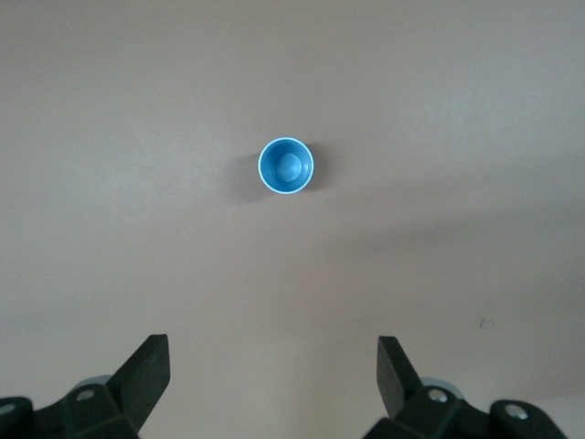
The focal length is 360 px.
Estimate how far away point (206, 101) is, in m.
0.578
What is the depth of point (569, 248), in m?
0.617
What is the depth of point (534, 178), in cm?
60.0
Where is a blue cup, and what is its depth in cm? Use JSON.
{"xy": [285, 162], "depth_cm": 57.2}
